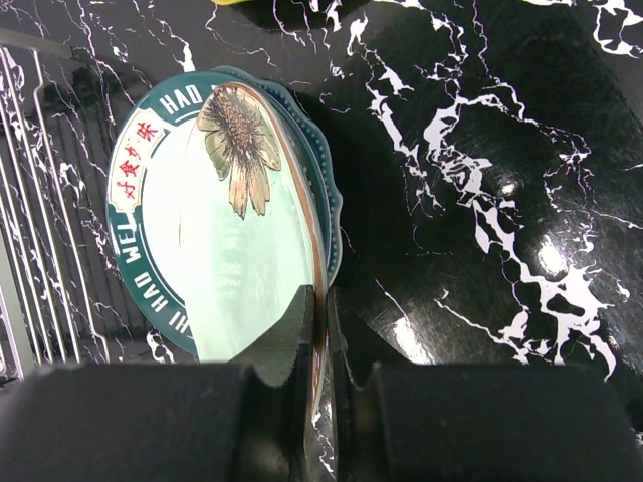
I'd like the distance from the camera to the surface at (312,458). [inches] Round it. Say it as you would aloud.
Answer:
Twelve inches.
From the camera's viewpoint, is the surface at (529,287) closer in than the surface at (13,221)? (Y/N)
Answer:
Y.
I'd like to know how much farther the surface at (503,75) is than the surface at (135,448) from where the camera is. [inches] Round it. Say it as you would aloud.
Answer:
Seven inches.
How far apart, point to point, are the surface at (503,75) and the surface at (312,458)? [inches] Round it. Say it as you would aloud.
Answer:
Eleven inches.
